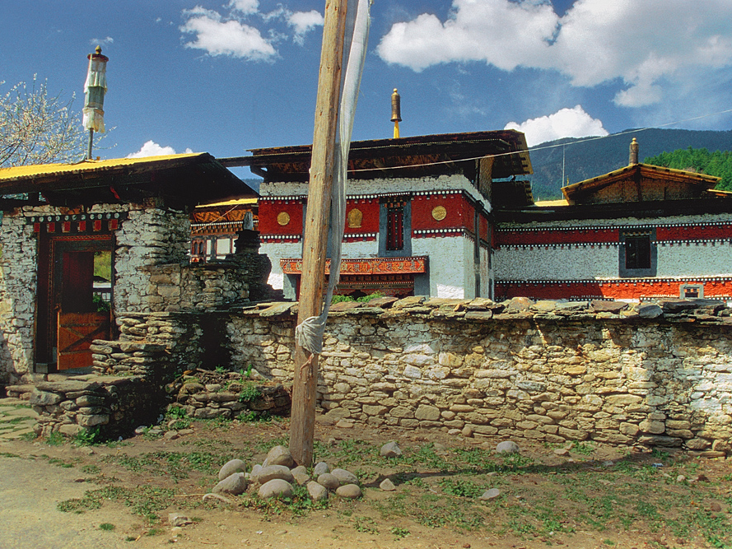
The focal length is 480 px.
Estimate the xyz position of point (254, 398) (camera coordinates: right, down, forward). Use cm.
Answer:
(-198, 220, 853)

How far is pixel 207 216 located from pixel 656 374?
1691 centimetres

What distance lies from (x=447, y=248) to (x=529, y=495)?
10.5 metres

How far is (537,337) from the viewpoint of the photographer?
7490 mm

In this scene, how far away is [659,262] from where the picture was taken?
18833 mm

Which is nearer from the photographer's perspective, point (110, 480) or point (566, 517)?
point (566, 517)

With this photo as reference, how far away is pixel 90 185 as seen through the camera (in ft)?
32.6

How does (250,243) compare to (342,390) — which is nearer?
(342,390)

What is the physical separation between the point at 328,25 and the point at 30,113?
2138 cm

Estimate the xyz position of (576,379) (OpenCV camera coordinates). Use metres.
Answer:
(3.17, 1.59, 7.25)

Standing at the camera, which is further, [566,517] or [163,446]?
[163,446]

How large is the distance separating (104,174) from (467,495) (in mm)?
8709

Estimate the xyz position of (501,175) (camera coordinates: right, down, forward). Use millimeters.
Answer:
(5629, -4118, 20073)

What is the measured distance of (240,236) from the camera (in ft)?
38.6

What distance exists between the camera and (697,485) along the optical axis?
5.86 metres

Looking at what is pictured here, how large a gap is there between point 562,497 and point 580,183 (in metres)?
16.3

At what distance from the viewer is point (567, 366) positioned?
7.29 metres

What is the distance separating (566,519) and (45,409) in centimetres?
759

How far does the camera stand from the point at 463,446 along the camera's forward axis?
7.37m

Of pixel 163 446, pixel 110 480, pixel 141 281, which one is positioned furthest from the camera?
pixel 141 281

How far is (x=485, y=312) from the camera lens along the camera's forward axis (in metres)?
7.54

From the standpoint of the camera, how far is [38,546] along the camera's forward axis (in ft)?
13.8

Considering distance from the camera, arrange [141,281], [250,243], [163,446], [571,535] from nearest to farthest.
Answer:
[571,535] < [163,446] < [141,281] < [250,243]
